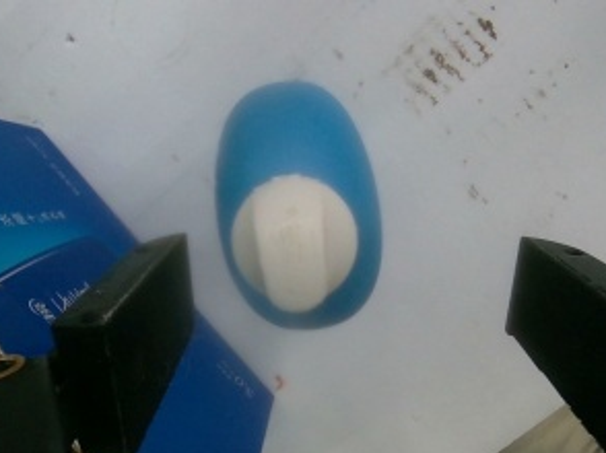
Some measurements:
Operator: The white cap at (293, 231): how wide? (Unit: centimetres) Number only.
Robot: 3
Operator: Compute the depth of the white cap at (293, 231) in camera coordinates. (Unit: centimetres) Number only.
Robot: 11
